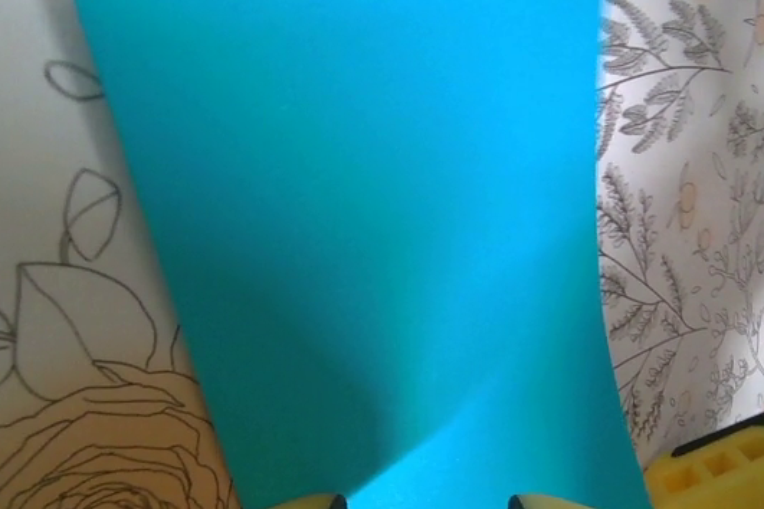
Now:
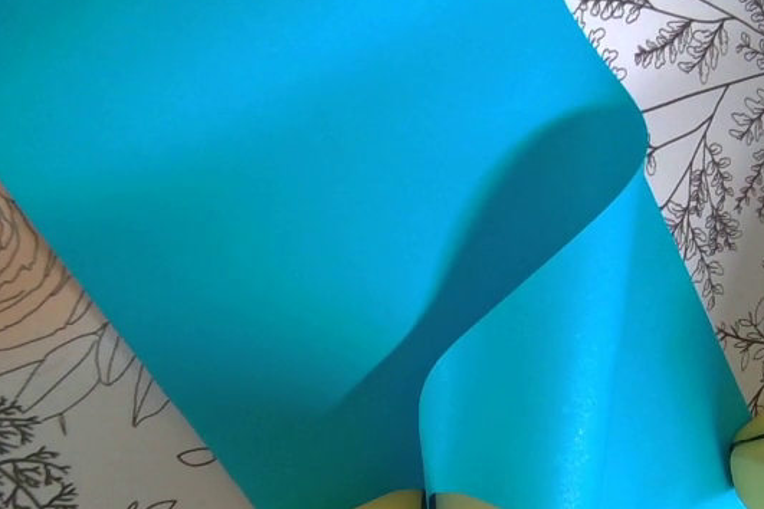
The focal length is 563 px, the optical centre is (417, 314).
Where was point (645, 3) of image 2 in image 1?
[623, 293]
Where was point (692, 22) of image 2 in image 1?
[643, 305]
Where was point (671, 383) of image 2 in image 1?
out of view
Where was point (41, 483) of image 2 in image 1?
out of view
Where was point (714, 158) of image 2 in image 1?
[634, 402]
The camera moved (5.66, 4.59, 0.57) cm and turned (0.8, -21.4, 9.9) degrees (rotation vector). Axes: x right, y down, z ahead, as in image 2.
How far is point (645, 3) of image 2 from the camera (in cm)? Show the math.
Same point in image 1: (623, 293)
Lens distortion: small
Corrected for the turn = (623, 293) rotated by (-0.8, 21.4, -9.9) degrees = (905, 231)
Parallax in x = 905 - 645 = 260 px
Pixels from centre = 905 - 417 = 488 px
Depth = (focal length * move right - pixels from centre * move ahead) / parallax = (563 * 5.66 - 488 * 0.57) / 260 = (3186.58 - 278.16) / 260 = 2908.42 / 260 = 11.2 cm
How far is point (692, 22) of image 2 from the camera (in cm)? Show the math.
Same point in image 1: (643, 305)
Lens distortion: small
Corrected for the turn = (643, 305) rotated by (-0.8, 21.4, -9.9) degrees = (939, 241)
Parallax in x = 939 - 692 = 247 px
Pixels from centre = 939 - 417 = 522 px
Depth = (focal length * move right - pixels from centre * move ahead) / parallax = (563 * 5.66 - 522 * 0.57) / 247 = (3186.58 - 297.54) / 247 = 2889.04 / 247 = 11.7 cm
